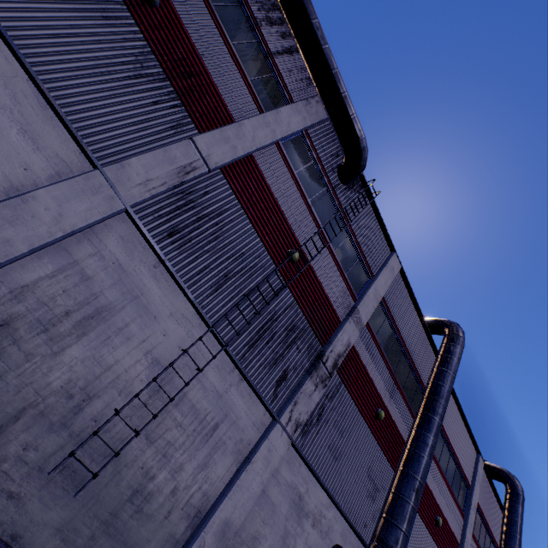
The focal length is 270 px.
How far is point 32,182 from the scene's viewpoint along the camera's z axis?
209 inches

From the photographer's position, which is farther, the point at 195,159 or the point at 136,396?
the point at 195,159

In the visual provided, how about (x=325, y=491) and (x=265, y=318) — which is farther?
(x=325, y=491)

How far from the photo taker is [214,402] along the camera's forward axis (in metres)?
7.17

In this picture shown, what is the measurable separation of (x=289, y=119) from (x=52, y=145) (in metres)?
7.34

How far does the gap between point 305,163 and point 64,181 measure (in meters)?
7.94

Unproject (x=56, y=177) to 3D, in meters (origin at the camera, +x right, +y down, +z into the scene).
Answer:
(-4.41, -1.96, 5.56)

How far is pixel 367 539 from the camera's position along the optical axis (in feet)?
34.3

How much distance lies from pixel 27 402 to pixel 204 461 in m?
4.06

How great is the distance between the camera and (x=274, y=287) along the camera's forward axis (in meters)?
8.89

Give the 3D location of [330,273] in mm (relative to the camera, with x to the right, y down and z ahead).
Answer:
(2204, -17, 10766)

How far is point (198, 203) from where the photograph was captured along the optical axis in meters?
7.50

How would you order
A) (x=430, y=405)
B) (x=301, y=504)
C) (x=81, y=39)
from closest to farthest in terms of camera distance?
1. (x=81, y=39)
2. (x=301, y=504)
3. (x=430, y=405)

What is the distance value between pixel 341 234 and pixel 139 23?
918cm

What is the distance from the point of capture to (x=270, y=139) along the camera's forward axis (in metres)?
9.20

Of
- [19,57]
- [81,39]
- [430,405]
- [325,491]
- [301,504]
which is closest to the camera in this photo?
[19,57]

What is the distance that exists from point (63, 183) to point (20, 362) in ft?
11.3

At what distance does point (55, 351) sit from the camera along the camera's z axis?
5.25 meters

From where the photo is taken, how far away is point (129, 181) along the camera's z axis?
20.5 ft

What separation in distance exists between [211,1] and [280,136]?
4538 millimetres

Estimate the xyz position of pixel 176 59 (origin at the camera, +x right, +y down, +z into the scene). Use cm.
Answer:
(-268, -592, 756)

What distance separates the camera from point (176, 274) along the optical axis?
21.8 feet
